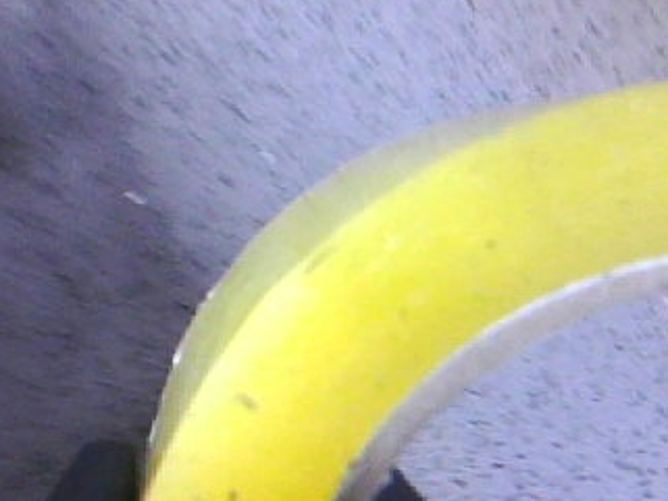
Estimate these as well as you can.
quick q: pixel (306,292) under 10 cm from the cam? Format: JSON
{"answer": true}
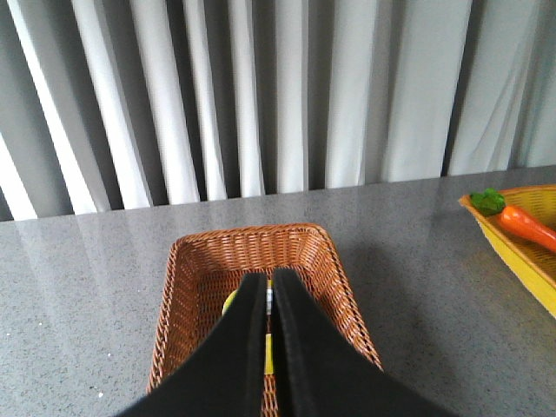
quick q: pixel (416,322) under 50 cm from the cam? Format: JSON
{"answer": false}
